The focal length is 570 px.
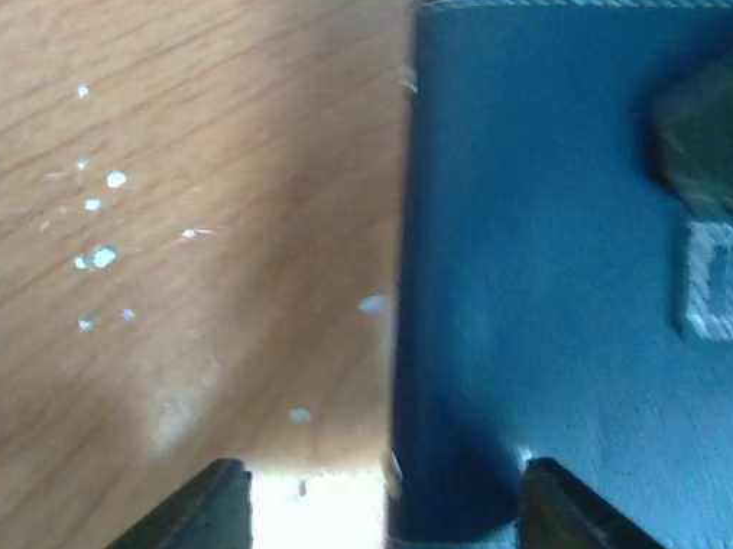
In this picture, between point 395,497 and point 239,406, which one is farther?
point 239,406

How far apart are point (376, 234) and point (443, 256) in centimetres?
4.5

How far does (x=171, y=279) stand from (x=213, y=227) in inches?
0.56

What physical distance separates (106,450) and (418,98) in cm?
8.8

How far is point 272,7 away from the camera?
0.131 m

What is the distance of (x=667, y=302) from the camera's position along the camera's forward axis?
0.099 m

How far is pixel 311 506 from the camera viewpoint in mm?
129

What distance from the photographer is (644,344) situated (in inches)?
3.88

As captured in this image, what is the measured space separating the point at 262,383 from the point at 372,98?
7.6cm

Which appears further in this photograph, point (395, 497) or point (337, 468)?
point (337, 468)

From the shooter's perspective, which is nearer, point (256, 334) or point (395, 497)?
point (395, 497)

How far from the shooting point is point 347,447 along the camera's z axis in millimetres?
135

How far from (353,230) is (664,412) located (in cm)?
7.8

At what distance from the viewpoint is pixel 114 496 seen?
10.5cm

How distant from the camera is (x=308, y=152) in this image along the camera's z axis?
0.134 metres

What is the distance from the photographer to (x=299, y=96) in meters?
0.134

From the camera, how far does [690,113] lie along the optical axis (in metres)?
0.096

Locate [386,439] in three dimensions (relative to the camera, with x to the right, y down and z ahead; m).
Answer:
(0.005, 0.042, 0.143)

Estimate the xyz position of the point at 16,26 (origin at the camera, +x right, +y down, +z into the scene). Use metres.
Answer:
(-0.062, -0.044, 0.102)

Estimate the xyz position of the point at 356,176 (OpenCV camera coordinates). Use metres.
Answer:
(-0.002, -0.024, 0.142)

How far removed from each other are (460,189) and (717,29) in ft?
0.174
